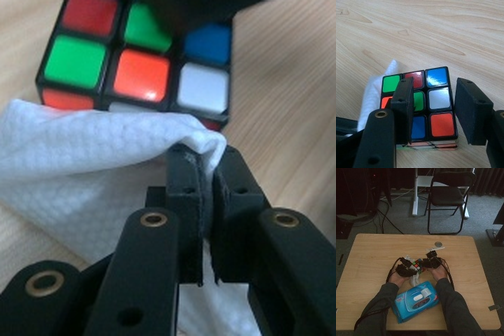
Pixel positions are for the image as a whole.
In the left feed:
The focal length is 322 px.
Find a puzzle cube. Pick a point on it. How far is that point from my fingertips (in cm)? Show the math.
Where the fingertips would meet: at (199, 177), depth: about 11.2 cm
Puzzle cube: at (143, 62), depth: about 9.9 cm
Ahead = object depth - fingertip depth = 9.9 - 11.2 = -1.3 cm
Right of the fingertips: about -1.9 cm
Down from the fingertips: about -3.6 cm
Distance = sqrt(ahead^2 + right^2 + down^2) = sqrt((-1.3)^2 + (-1.9)^2 + (-3.6)^2) = 4.3 cm
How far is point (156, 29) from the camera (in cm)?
9.9
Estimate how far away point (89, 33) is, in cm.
9.7
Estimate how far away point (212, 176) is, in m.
0.09
